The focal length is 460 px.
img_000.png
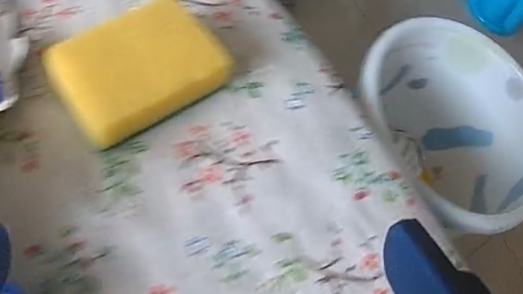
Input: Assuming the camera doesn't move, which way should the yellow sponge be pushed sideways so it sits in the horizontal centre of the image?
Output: Right.
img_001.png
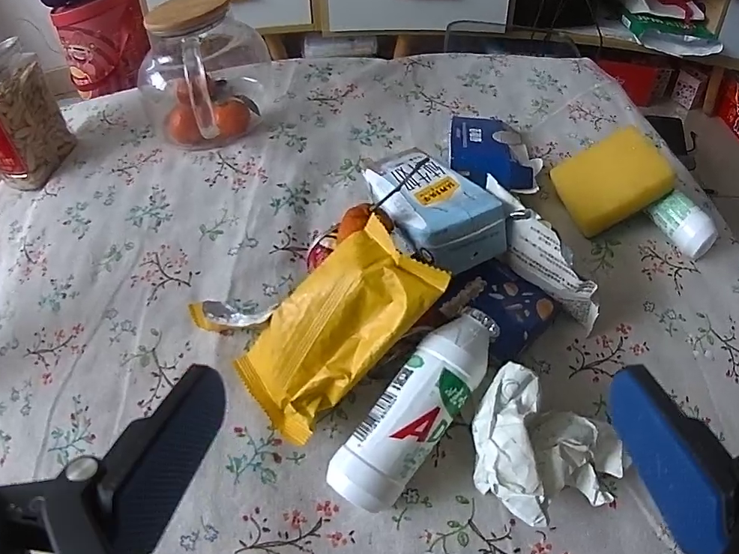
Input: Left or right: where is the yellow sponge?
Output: Right.
